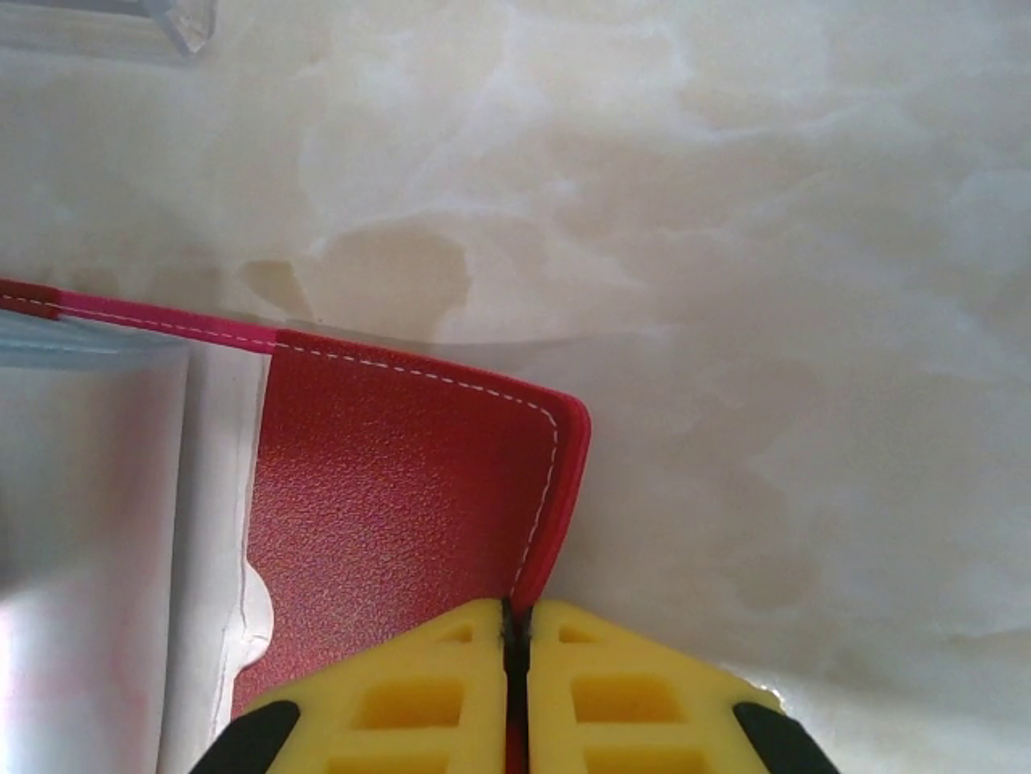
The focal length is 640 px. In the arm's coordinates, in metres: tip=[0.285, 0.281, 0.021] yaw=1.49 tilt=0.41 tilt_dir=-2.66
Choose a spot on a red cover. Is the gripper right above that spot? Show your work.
Red cover: pixel (416, 479)
Where the gripper would land: (533, 604)
Error right in the image ≈ -0.020 m
Error up in the image ≈ 0.020 m
Image right, in the arm's axes = (cos(yaw), sin(yaw)) = (cos(1.49), sin(1.49)) = (0.081, 0.997)
Image up, in the arm's axes = (-sin(yaw), cos(yaw)) = (-0.997, 0.081)
Move = error right × image right + error up × image up = -0.020 × (0.081, 0.997) + 0.020 × (-0.997, 0.081) = (-0.022, -0.018) m
New position = tip + move = (0.285, 0.281) + (-0.022, -0.018) = (0.263, 0.263) m
Distance to move = √((-0.022)² + (-0.018)²) = 0.028 m
Lined up (within 0.02 m)? 0.028 ≥ 0.02, so no
